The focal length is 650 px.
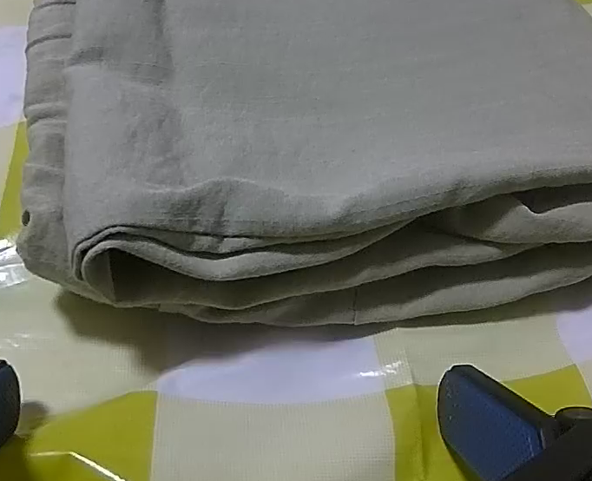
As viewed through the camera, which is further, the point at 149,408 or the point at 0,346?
the point at 0,346

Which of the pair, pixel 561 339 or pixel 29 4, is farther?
pixel 29 4

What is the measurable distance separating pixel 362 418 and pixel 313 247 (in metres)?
0.04

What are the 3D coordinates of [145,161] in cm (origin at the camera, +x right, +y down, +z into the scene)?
(-3.5, -1.9, 14.8)

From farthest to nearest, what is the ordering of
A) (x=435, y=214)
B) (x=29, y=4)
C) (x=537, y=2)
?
(x=29, y=4), (x=537, y=2), (x=435, y=214)

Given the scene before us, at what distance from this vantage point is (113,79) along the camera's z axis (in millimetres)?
174

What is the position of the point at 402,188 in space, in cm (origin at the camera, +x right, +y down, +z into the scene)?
(2.5, -1.2, 14.7)

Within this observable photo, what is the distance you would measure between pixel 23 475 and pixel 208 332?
6.0cm

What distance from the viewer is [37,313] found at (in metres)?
0.17

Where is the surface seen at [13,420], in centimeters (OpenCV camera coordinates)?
(-6.3, 4.1, 13.1)

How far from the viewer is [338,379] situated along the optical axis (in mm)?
157

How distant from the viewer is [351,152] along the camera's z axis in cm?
16.7

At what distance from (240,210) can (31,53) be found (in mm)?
110

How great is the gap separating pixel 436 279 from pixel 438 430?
1.57 inches

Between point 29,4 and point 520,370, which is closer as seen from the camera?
point 520,370

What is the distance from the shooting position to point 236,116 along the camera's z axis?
7.09 inches

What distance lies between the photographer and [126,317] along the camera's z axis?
16.9cm

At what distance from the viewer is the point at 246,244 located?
0.14 m

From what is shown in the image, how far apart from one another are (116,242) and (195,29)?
9.6 centimetres

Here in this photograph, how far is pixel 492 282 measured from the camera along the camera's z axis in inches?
6.49

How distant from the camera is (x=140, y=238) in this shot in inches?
5.27

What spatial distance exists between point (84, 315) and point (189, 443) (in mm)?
53

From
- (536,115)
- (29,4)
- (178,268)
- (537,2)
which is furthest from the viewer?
(29,4)
